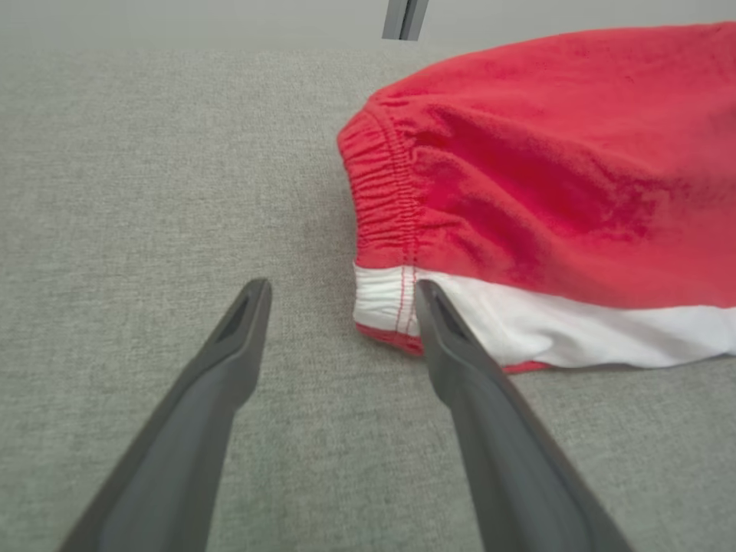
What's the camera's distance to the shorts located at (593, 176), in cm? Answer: 13.4 cm
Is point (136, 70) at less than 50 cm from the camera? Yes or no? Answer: yes
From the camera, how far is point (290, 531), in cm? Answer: 10.4 cm
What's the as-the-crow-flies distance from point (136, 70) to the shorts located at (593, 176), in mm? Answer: 263 mm
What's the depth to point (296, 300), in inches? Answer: 5.5 in
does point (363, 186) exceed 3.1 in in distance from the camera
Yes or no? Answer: yes
